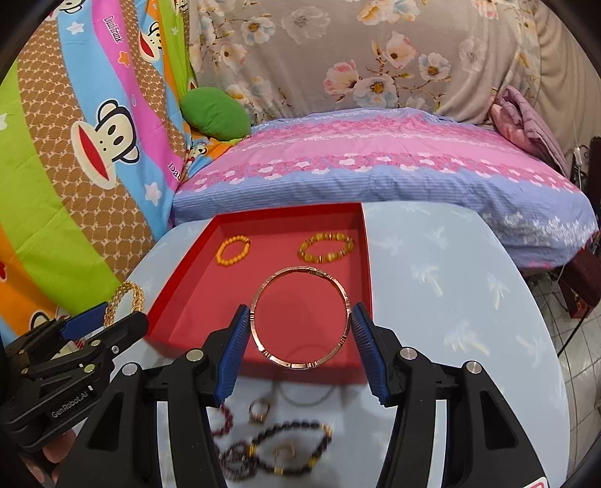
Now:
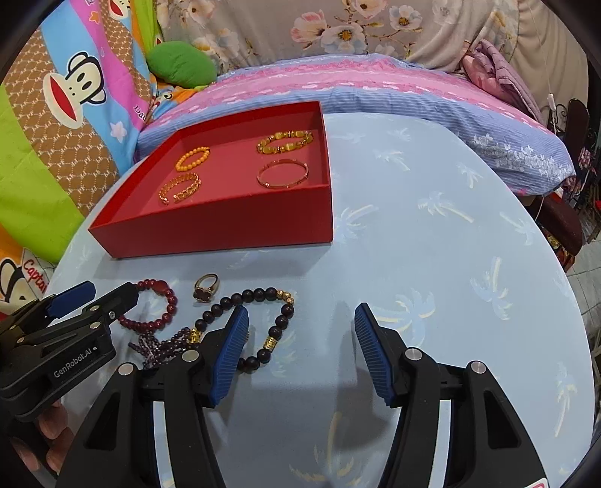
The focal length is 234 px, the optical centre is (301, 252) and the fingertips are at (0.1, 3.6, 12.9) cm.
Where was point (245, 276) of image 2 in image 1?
[294, 408]
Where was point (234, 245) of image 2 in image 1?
[282, 376]
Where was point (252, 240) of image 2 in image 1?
[298, 374]
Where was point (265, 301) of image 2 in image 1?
[309, 428]
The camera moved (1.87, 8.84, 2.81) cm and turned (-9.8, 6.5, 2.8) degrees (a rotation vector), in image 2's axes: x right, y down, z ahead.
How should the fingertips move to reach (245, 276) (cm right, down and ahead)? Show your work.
Same point in image 1: (294, 408)
Lens distortion: too large to triangulate
Estimated depth ≈ 16.5 cm
Right of the camera ≈ -4.1 cm
Down from the camera ≈ 1.7 cm
From the fingertips = (right, down, depth) - fingertips = (-4.1, 1.7, 16.5) - (0.1, 3.6, 12.9) = (-4.2, -1.9, 3.6) cm
Between the fingers? no
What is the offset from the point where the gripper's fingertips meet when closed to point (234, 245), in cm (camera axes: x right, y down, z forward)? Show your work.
Same point in image 1: (282, 376)
Lens distortion: too large to triangulate
Estimated depth ≈ 17.5 cm
Right of the camera ≈ -5.2 cm
Down from the camera ≈ -0.6 cm
From the fingertips = (right, down, depth) - fingertips = (-5.2, -0.6, 17.5) - (0.1, 3.6, 12.9) = (-5.3, -4.2, 4.6) cm
Between the fingers? no
